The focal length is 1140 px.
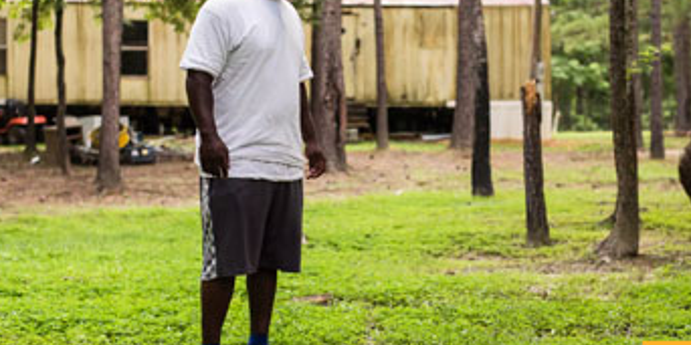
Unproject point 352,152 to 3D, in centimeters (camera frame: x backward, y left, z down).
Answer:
(-2386, -15, -42)

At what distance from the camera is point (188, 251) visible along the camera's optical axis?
9983 mm

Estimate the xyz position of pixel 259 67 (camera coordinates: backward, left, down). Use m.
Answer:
(-5.08, 0.38, -0.47)

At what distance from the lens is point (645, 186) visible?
53.2 ft

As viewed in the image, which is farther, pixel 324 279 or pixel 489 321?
pixel 324 279

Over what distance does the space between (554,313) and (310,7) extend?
13.6 metres

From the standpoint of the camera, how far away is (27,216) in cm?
1366

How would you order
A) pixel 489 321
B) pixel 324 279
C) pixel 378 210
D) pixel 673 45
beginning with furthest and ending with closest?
1. pixel 673 45
2. pixel 378 210
3. pixel 324 279
4. pixel 489 321

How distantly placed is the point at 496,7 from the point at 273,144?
79.8 ft

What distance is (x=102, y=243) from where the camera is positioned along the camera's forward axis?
10.8m

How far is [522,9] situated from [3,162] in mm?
13866

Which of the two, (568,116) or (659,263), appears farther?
(568,116)

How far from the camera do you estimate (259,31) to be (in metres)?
5.05

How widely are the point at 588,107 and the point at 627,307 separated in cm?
4697

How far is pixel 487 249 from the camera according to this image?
998cm

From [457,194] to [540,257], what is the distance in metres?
6.18

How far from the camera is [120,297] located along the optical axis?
23.8 feet

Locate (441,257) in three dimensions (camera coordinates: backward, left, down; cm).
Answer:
(-962, -81, 71)

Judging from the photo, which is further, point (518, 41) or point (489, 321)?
point (518, 41)

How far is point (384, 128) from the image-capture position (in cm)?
2494

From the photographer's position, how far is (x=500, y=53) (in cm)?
2876

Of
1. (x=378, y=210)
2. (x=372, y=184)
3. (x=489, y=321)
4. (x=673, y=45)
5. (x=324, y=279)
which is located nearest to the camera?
(x=489, y=321)

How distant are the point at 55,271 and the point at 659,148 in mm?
16144
